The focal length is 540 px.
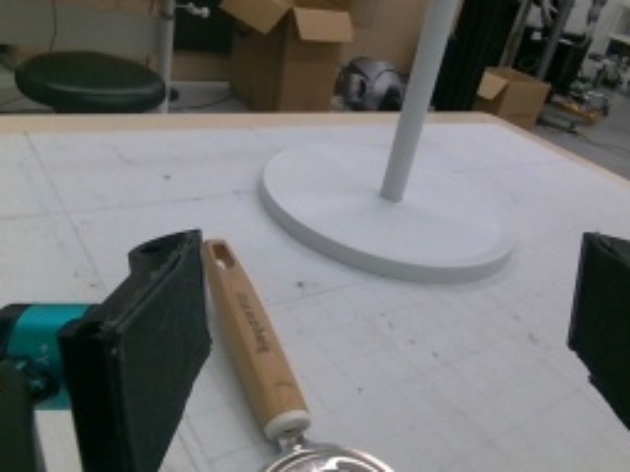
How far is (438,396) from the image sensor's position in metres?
0.269

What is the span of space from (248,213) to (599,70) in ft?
15.990

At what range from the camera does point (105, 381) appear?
2.65 inches

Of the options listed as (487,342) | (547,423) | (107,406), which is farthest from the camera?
(487,342)

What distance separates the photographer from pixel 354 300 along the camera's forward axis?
0.326 meters

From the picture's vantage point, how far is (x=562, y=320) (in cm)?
35.1

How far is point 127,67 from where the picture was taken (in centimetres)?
133.4

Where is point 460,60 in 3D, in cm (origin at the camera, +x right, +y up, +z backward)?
(42.5, 50.9, -154.2)

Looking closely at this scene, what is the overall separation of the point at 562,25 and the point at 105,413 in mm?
4152

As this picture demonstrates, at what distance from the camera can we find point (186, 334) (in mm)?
89

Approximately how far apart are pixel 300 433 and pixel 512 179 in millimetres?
433

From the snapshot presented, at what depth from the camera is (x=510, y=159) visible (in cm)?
62.9

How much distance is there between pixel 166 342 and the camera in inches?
3.23

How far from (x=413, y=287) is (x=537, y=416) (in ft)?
0.367

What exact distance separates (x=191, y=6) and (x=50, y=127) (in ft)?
7.578

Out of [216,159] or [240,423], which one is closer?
[240,423]

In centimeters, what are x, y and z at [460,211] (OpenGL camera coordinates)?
(12.2, 2.1, -44.5)

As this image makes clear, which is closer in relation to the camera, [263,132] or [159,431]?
[159,431]

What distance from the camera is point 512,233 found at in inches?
16.78

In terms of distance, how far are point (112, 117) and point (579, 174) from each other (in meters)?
0.524

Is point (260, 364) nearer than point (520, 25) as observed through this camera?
Yes

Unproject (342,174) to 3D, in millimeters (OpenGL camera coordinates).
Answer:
(24, 53, -461)

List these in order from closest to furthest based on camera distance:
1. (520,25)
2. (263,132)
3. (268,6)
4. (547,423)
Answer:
(547,423) < (263,132) < (268,6) < (520,25)
